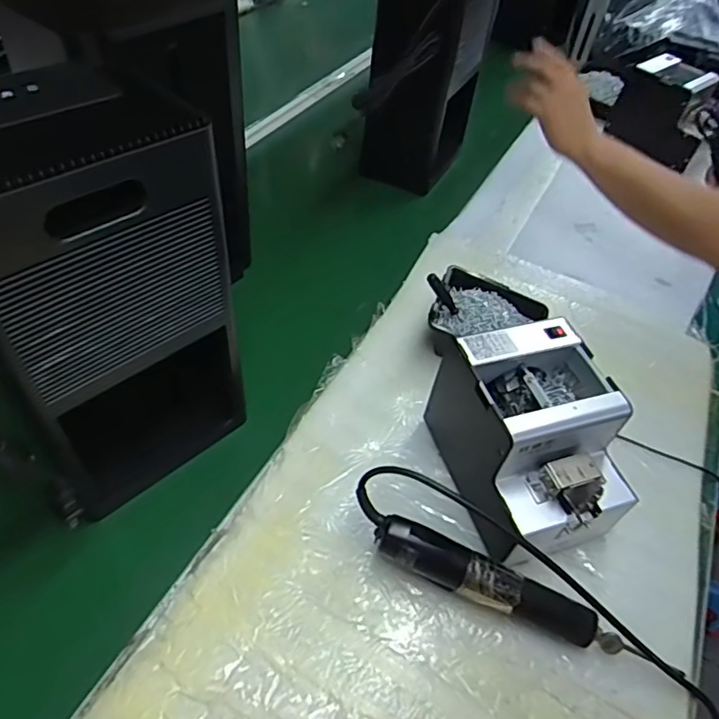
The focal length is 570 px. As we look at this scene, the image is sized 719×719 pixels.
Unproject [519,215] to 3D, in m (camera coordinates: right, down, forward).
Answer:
(0.271, -0.244, 0.968)

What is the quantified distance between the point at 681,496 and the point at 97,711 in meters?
0.587

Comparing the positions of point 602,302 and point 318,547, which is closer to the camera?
point 318,547

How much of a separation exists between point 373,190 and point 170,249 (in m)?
0.727

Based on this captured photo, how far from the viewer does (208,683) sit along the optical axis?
45.9 cm

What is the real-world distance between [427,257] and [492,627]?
0.544 m

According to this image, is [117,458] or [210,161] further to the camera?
[117,458]

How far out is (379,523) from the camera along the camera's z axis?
0.521 meters

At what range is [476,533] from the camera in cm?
56.3

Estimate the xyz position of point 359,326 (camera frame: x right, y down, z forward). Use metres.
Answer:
(0.001, -0.044, 0.762)

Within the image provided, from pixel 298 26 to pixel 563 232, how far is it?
1271mm

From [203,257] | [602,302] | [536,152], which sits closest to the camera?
[203,257]

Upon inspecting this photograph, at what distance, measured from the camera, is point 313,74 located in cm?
183.5

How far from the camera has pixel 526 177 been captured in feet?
3.496

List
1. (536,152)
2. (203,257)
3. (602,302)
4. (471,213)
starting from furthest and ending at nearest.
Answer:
(536,152) → (471,213) → (602,302) → (203,257)

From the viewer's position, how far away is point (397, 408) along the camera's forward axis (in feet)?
2.185

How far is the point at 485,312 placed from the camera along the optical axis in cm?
70.2

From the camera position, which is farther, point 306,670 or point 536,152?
point 536,152

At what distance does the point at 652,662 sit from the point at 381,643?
0.230 meters

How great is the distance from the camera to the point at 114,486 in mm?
567

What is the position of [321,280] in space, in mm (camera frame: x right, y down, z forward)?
(-56, -118, 854)

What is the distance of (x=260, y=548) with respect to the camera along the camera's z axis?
0.535 metres

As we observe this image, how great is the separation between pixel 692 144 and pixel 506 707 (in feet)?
3.551
